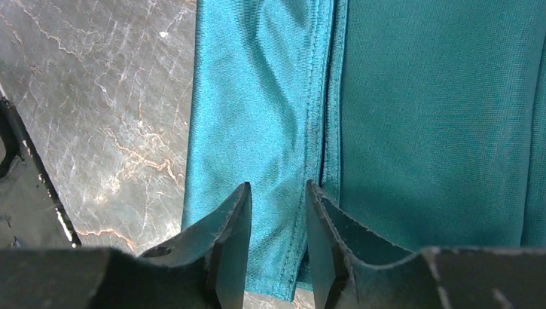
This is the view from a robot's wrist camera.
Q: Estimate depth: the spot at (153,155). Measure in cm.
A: That's 21.1 cm.
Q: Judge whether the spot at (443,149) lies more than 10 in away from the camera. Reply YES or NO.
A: NO
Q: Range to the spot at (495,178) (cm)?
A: Somewhere near 12.4 cm.
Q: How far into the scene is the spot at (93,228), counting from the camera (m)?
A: Close to 0.244 m.
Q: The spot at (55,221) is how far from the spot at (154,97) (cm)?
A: It's about 14.5 cm.
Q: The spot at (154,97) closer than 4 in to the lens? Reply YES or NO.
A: NO
